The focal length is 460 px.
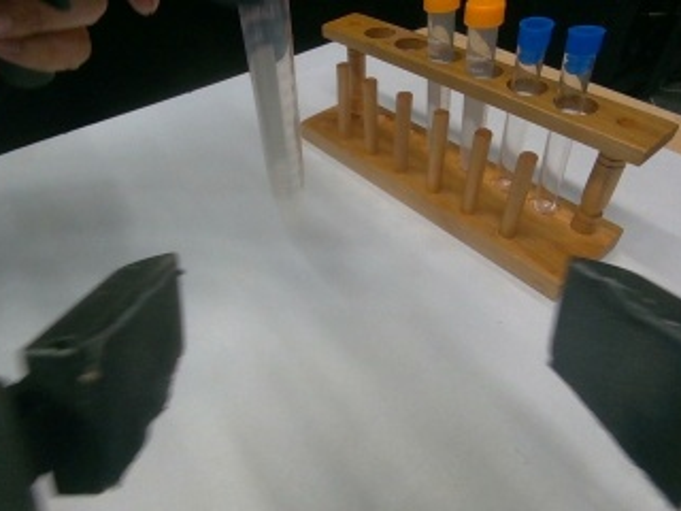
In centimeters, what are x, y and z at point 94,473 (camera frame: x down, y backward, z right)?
(3.1, -6.4, -3.5)

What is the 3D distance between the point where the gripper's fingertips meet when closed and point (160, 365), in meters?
0.050

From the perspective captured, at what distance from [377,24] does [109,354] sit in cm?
34.0

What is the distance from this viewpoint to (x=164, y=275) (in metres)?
0.080

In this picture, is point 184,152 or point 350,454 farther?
point 184,152

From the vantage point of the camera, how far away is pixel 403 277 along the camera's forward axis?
0.284m

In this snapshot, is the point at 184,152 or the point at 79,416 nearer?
the point at 79,416

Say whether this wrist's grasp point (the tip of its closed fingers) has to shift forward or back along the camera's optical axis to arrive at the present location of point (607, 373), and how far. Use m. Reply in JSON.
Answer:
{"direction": "back", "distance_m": 0.036}

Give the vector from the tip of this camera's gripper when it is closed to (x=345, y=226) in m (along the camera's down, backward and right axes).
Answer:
(-0.026, -0.205, -0.001)

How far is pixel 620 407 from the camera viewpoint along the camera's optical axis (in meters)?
0.075

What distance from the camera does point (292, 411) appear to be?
8.87 inches

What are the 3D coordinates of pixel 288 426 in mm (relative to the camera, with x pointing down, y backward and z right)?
(82, -220, -25)

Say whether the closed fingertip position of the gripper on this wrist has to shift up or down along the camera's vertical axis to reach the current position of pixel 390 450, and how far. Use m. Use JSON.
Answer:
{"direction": "down", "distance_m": 0.082}

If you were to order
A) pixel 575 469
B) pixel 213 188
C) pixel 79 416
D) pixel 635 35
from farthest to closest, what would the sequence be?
pixel 635 35, pixel 213 188, pixel 575 469, pixel 79 416

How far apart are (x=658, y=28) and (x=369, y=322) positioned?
5.311 feet

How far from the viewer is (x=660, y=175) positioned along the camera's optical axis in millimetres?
346

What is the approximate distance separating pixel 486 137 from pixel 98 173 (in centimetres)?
30.0

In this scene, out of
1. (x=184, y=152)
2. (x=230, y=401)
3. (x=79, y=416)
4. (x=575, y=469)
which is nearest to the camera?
(x=79, y=416)

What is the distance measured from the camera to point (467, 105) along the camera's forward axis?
298mm

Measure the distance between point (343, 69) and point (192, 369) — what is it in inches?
8.84

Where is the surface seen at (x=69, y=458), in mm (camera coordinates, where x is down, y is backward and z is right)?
(29, -63, -38)

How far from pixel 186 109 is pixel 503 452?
0.390m

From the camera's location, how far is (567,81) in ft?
0.812

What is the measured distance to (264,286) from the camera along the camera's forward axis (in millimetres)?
282

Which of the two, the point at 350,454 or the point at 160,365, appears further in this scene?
the point at 350,454

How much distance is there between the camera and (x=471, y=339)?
0.827 feet

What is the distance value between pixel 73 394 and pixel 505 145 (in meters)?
0.289
